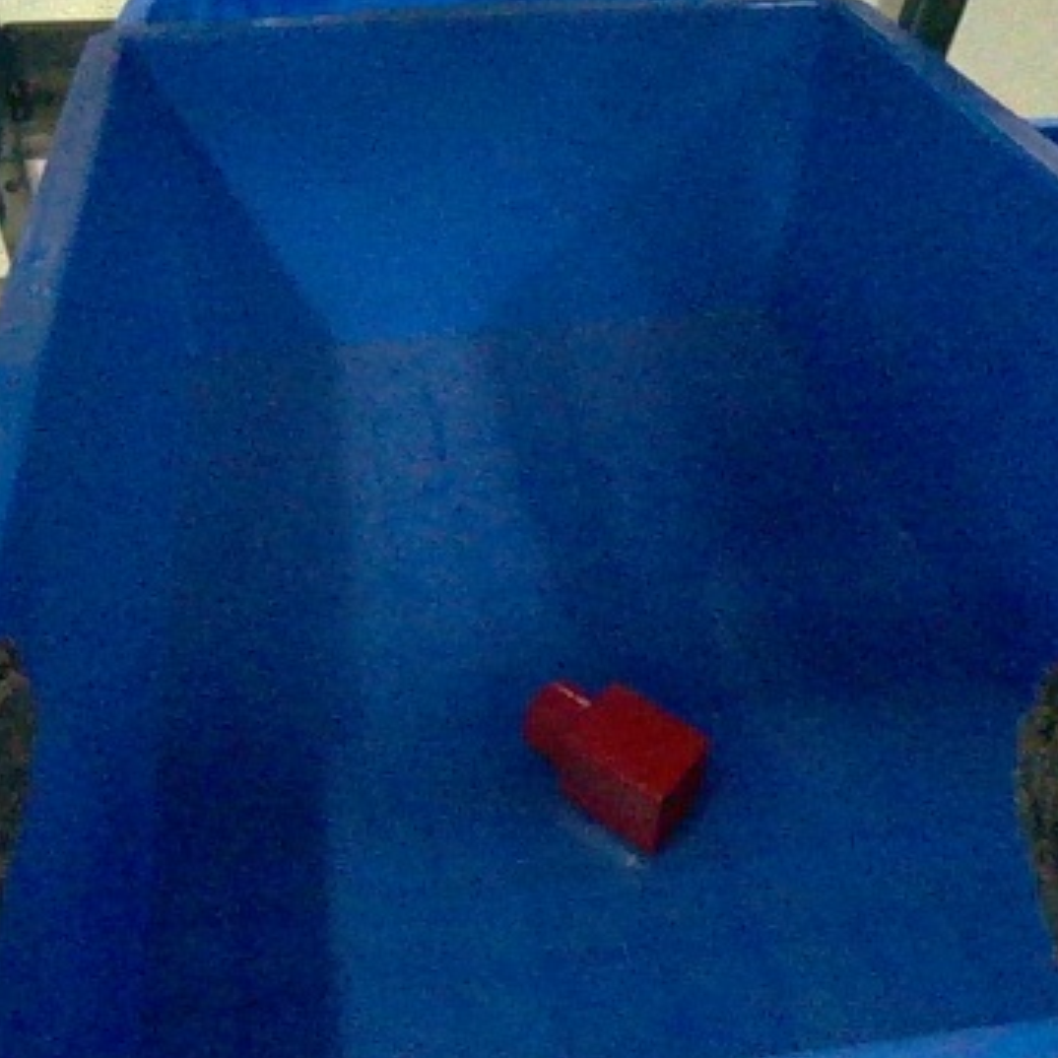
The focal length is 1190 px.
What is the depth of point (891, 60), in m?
0.497
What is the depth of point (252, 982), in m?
0.357
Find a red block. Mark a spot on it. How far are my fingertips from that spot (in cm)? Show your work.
Where the fingertips would meet: pixel (514, 687), depth: about 10.1 cm
Red block: pixel (622, 758), depth: about 37.5 cm
Forward = object depth - fingertip depth = 37.5 - 10.1 = 27.4 cm
Right of the fingertips: about 5.9 cm
Down from the fingertips: about 8.4 cm
Distance = sqrt(forward^2 + right^2 + down^2) = sqrt(27.4^2 + 5.9^2 + 8.4^2) = 29.3 cm
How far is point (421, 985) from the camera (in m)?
0.356
